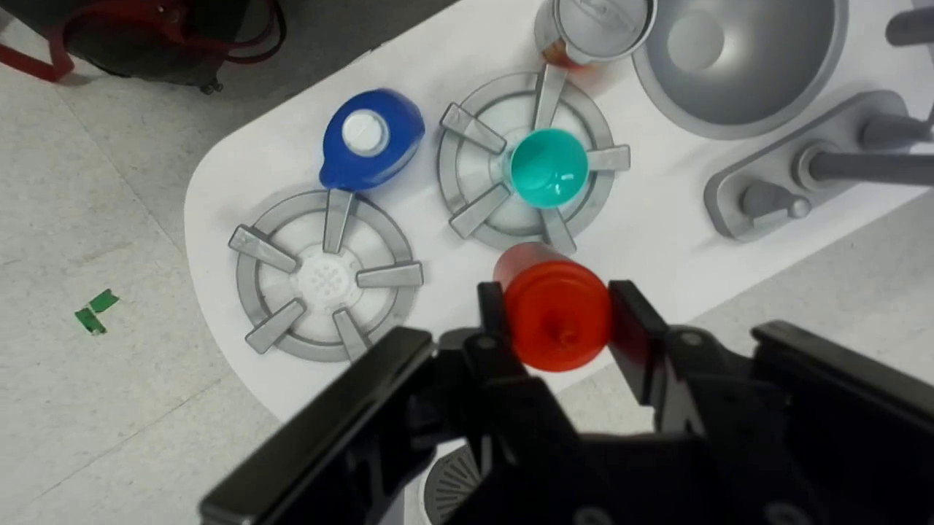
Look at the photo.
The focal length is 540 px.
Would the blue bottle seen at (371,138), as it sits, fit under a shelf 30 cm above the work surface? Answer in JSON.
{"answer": true}
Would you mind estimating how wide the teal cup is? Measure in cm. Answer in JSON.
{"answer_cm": 4.8}
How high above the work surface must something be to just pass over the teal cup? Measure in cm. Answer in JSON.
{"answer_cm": 7.8}
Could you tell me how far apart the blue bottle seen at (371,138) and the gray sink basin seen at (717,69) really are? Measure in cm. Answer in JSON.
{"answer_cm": 29.2}
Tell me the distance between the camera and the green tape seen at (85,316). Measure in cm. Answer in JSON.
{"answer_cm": 84.2}
